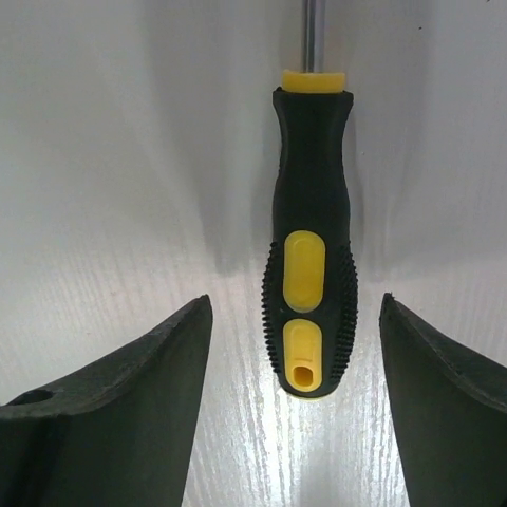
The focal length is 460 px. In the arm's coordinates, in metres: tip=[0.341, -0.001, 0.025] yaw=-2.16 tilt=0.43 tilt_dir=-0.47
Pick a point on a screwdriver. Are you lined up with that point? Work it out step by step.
Screwdriver: pixel (311, 264)
Where the gripper would land: (294, 305)
Error right in the image ≈ 0.006 m
Error up in the image ≈ 0.022 m
Image right, in the arm's axes = (cos(yaw), sin(yaw)) = (cos(-2.16), sin(-2.16)) = (-0.556, -0.831)
Image up, in the arm's axes = (-sin(yaw), cos(yaw)) = (0.831, -0.556)
Move = error right * image right + error up * image up = 0.006 * (-0.556, -0.831) + 0.022 * (0.831, -0.556) = (0.015, -0.017) m
New position = tip + move = (0.341, -0.001) + (0.015, -0.017) = (0.356, -0.018) m
Length of the move = sqrt(0.015^2 + (-0.017)^2) = 0.023 m
Lined up (within 0.02 m)? 0.023 >= 0.02, so no
